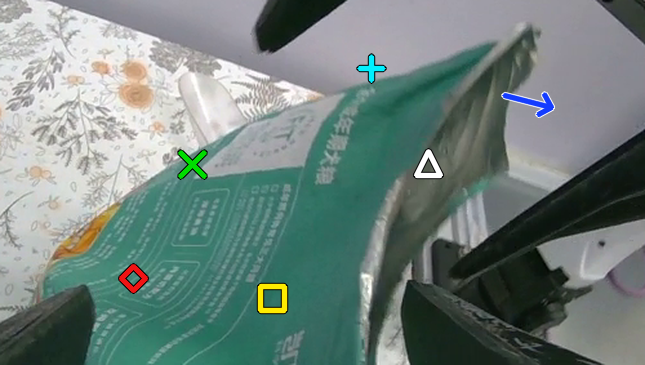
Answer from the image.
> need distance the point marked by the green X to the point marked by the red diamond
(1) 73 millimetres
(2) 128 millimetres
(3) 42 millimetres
1
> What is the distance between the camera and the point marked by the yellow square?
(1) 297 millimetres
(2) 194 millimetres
2
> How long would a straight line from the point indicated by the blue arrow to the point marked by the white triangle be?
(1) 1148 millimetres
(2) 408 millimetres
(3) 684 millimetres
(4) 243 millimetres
3
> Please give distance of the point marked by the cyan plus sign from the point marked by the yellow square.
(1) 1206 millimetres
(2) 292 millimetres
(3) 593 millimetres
3
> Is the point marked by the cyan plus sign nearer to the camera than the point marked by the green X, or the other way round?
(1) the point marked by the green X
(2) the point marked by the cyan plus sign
1
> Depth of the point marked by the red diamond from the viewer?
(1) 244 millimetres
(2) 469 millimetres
1
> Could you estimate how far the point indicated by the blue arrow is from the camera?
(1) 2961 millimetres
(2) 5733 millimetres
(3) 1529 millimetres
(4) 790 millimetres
4
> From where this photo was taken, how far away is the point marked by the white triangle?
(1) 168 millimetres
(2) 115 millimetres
1
